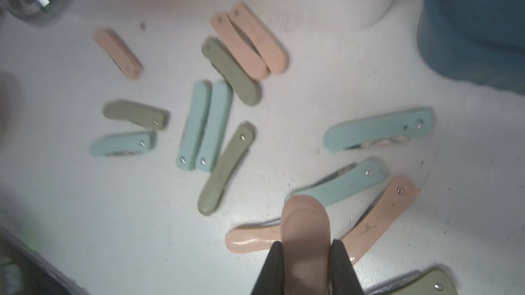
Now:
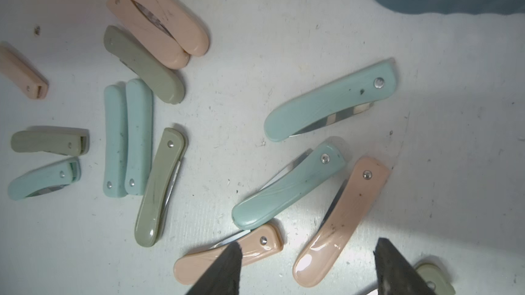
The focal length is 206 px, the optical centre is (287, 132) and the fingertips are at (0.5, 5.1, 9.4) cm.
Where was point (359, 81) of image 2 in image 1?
[404, 119]
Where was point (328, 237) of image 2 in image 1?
[362, 234]
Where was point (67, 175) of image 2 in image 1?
[146, 145]
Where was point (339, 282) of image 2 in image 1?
[363, 273]
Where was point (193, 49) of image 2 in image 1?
[275, 68]
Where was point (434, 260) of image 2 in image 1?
[443, 268]
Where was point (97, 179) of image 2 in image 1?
[170, 153]
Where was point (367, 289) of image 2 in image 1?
[385, 283]
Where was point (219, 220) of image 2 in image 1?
[269, 205]
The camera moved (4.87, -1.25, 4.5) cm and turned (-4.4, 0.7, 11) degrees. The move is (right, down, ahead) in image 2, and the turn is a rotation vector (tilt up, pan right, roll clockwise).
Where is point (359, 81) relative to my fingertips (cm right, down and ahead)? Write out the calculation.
Same point in image 1: (404, 119)
Lens distortion: small
Corrected for the turn = (404, 119) rotated by (4.4, -0.7, -11) degrees = (396, 81)
Parallax in x = 396 - 359 = 37 px
Pixels from centre = 396 - 287 = 109 px
Depth = (focal length * move right - pixels from centre * move ahead) / parallax = (206 * 4.87 - 109 * 4.5) / 37 = (1003.22 - 490.5) / 37 = 512.72 / 37 = 13.9 cm
Right of the camera: about 4.8 cm
Down from the camera: about -3.2 cm
Offset = (right, down, depth) - fingertips = (4.8, -3.2, 13.9) - (0.5, 5.1, 9.4) = (4.3, -8.3, 4.5) cm
Would the fingertips close on that exact spot? no
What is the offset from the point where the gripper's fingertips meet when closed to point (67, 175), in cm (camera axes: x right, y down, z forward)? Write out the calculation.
Same point in image 1: (146, 145)
Lens distortion: small
Corrected for the turn = (146, 145) rotated by (4.4, -0.7, -11) degrees = (147, 156)
Parallax in x = 147 - 67 = 80 px
Pixels from centre = 147 - 287 = -140 px
Depth = (focal length * move right - pixels from centre * move ahead) / parallax = (206 * 4.87 - (-140) * 4.5) / 80 = (1003.22 - (-630)) / 80 = 1633.22 / 80 = 20.4 cm
Right of the camera: about -22.0 cm
Down from the camera: about 4.0 cm
Offset = (right, down, depth) - fingertips = (-22.0, 4.0, 20.4) - (0.5, 5.1, 9.4) = (-22.5, -1.1, 11.0) cm
Would the fingertips close on that exact spot? no
